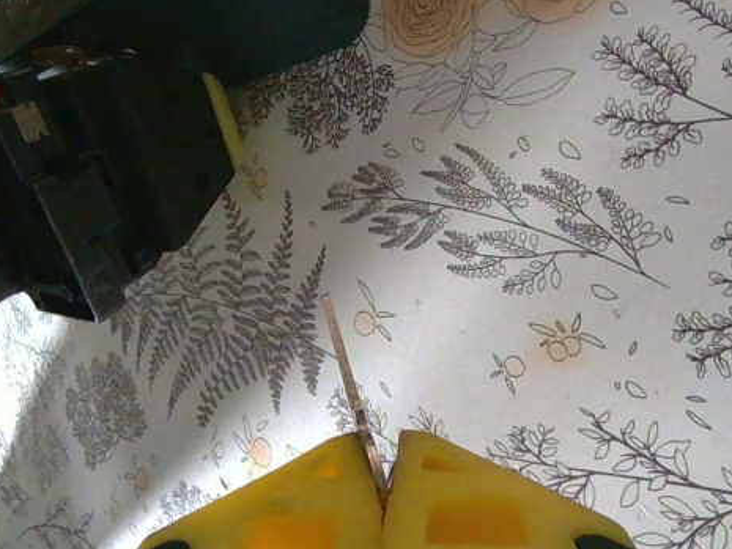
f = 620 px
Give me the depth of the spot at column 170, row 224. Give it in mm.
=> 194 mm from the camera.
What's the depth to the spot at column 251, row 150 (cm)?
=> About 24 cm.
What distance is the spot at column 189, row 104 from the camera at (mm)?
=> 196 mm.
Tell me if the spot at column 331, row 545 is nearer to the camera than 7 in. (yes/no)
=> yes
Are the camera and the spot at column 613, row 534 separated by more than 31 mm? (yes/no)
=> yes
